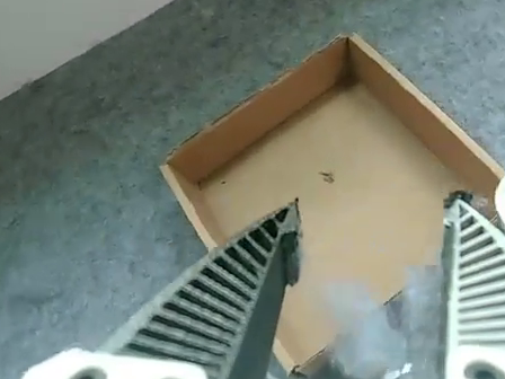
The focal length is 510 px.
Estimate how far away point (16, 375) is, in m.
0.318
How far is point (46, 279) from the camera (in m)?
0.346
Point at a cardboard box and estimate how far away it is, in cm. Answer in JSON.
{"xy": [343, 135], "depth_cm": 35.3}
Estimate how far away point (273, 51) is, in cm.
40.4
